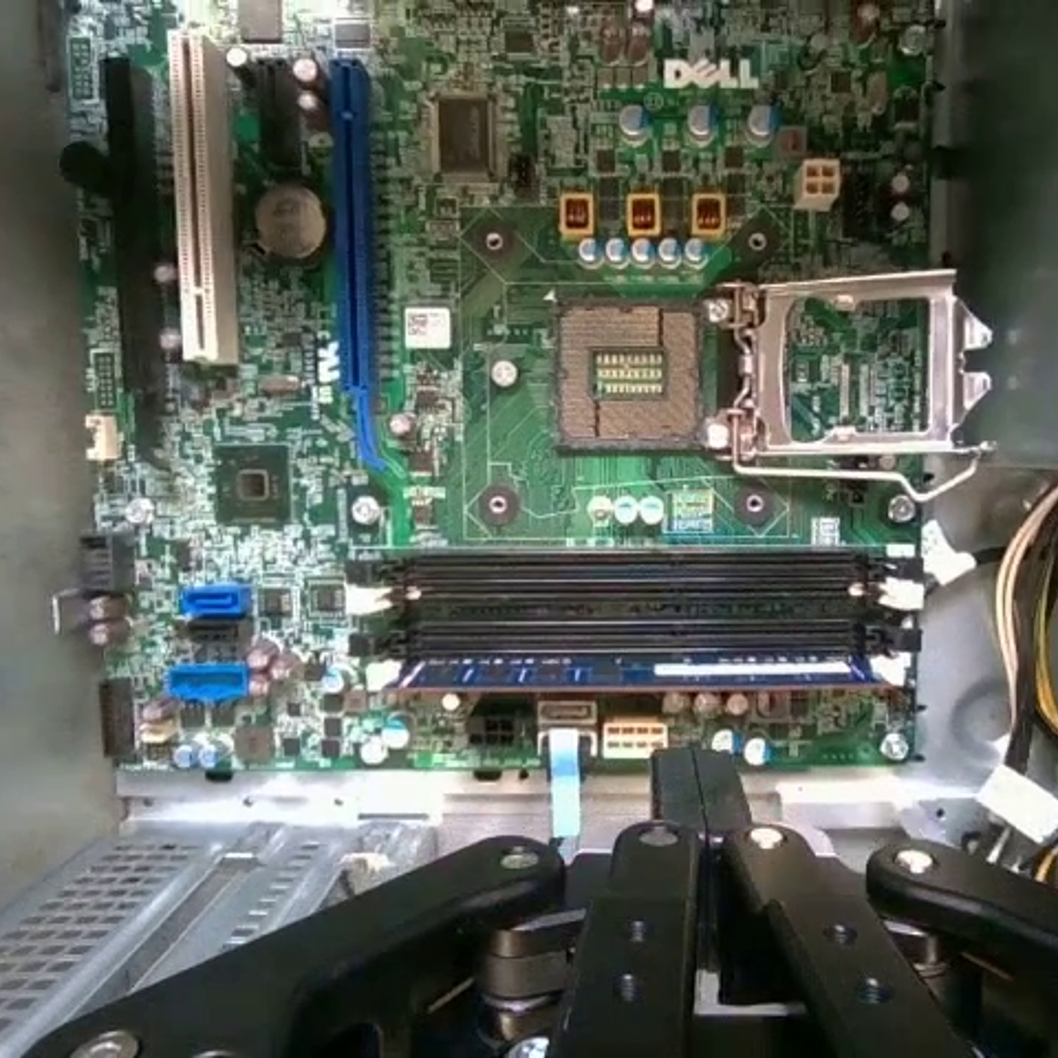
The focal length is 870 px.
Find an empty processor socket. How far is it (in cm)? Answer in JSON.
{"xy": [629, 371], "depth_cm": 25.0}
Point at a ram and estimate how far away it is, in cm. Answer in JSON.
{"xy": [651, 668], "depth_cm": 24.3}
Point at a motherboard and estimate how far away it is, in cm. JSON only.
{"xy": [499, 375], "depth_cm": 24.8}
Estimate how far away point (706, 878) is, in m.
0.12
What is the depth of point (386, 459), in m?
0.25
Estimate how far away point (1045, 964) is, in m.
0.09
